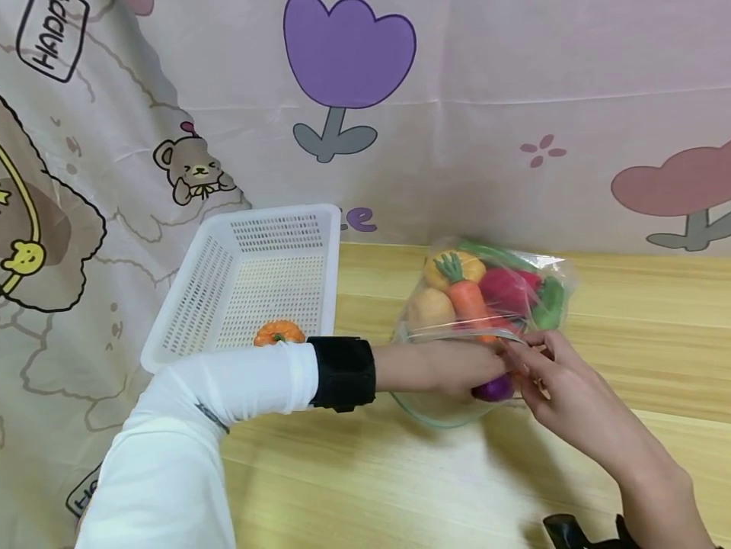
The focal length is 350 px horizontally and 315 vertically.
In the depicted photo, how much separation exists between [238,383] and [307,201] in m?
0.43

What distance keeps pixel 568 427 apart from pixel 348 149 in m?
0.43

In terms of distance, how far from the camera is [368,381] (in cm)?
29.9

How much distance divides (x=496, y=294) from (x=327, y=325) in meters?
0.22

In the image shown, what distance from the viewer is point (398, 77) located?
0.39m

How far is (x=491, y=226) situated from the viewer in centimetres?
57.7

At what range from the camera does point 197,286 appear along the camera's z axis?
0.57m

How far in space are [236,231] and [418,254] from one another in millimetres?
353

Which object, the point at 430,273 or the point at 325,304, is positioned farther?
the point at 430,273

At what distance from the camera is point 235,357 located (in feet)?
0.91

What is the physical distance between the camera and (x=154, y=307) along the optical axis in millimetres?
520

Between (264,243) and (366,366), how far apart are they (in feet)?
1.46

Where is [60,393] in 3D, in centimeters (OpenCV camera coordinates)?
(-37.4, 16.3, 38.7)

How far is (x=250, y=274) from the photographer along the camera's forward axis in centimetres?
65.8

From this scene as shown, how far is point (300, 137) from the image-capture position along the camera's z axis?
48.7 cm

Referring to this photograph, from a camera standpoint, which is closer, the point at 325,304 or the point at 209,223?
the point at 325,304

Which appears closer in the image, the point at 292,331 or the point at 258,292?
the point at 292,331

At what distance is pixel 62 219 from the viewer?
36.7 centimetres

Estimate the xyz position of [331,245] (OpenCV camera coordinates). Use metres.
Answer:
(-0.054, -0.050, 0.549)

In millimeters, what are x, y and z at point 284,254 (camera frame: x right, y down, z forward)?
(-161, -43, 675)

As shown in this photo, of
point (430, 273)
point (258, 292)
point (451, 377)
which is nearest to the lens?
point (451, 377)

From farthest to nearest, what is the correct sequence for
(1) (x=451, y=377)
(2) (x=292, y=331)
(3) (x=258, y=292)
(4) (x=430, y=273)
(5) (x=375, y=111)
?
1. (3) (x=258, y=292)
2. (4) (x=430, y=273)
3. (2) (x=292, y=331)
4. (5) (x=375, y=111)
5. (1) (x=451, y=377)

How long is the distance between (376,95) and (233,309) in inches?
17.26
